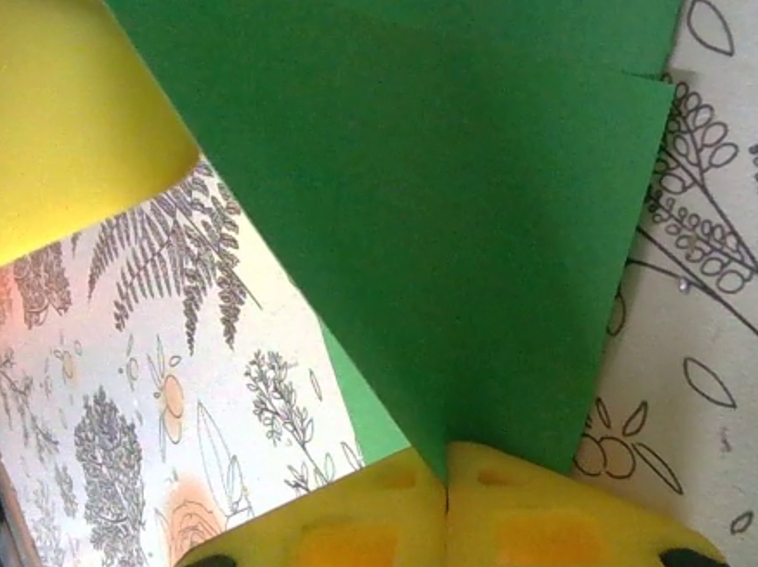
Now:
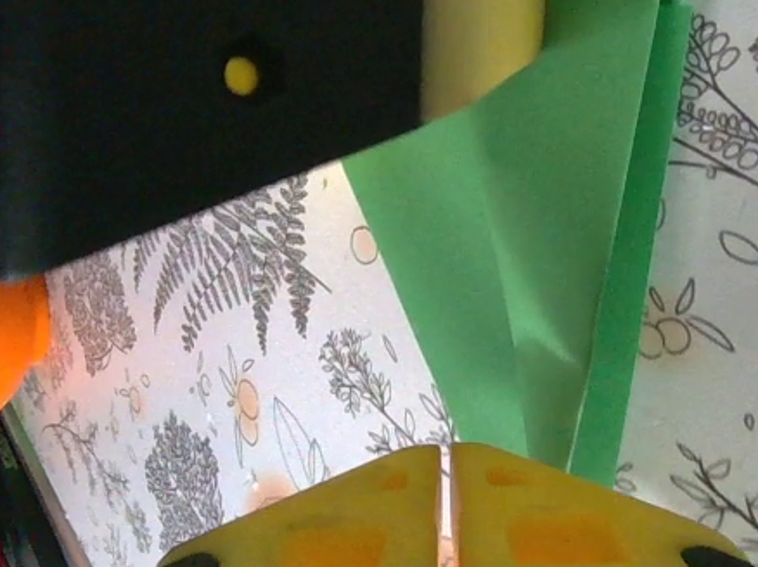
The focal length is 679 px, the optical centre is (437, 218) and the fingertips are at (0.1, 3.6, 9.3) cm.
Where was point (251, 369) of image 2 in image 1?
[178, 366]
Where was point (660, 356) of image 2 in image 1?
[598, 476]
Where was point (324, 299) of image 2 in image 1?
[254, 314]
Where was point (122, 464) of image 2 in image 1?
[53, 424]
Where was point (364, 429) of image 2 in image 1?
[284, 461]
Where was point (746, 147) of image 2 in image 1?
[730, 267]
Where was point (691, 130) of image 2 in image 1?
[667, 230]
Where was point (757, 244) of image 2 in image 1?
[725, 383]
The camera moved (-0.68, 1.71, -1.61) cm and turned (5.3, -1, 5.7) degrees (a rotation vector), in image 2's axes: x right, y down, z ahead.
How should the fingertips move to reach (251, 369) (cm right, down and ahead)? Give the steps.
Match in image 1: (178, 366)
Lens distortion: small
Corrected for the turn = (178, 366) rotated by (-5.3, 1, -5.7) degrees = (204, 457)
Disparity in y = 457 - 369 = 88 px
Pixels from centre = 457 - 218 = 239 px
Depth = (focal length × move down - pixels from centre × move ahead) / disparity = (679 × 1.71 - 239 × (-1.61)) / 88 = (1161.09 - (-384.79)) / 88 = 1545.88 / 88 = 17.6 cm
Right of the camera = (x - centre x) × depth / focal length = (251 - 437) × 17.6 / 679 = -4.8 cm
Down from the camera = (y - centre y) × depth / focal length = (369 - 218) × 17.6 / 679 = 3.9 cm
From the fingertips = (right, down, depth) - fingertips = (-4.8, 3.9, 17.6) - (0.1, 3.6, 9.3) = (-4.9, 0.3, 8.3) cm
Is that point where the fingertips would close? no
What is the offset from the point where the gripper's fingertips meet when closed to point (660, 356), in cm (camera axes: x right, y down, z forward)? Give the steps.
Match in image 1: (598, 476)
Lens distortion: small
Corrected for the turn = (598, 476) rotated by (-5.3, 1, -5.7) degrees = (646, 533)
Disparity in y = 533 - 356 = 177 px
Pixels from centre = 533 - 218 = 315 px
Depth = (focal length × move down - pixels from centre × move ahead) / disparity = (679 × 1.71 - 315 × (-1.61)) / 177 = (1161.09 - (-507.15)) / 177 = 1668.24 / 177 = 9.4 cm
Right of the camera = (x - centre x) × depth / focal length = (660 - 437) × 9.4 / 679 = 3.1 cm
Down from the camera = (y - centre y) × depth / focal length = (356 - 218) × 9.4 / 679 = 1.9 cm
From the fingertips = (right, down, depth) - fingertips = (3.1, 1.9, 9.4) - (0.1, 3.6, 9.3) = (3.0, -1.7, 0.1) cm
Is that point where the fingertips would close? maybe
